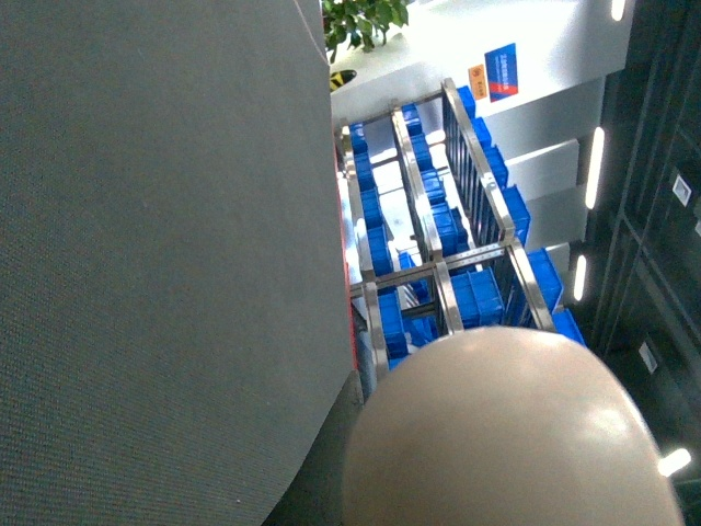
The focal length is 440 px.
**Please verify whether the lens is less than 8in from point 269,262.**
No

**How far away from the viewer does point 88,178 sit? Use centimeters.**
Approximately 26.6cm.

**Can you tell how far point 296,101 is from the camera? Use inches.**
That's 32.7in.

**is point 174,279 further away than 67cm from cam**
No

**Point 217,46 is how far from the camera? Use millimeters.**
Depth: 535mm.

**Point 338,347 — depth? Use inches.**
The camera is 25.6in from point 338,347.

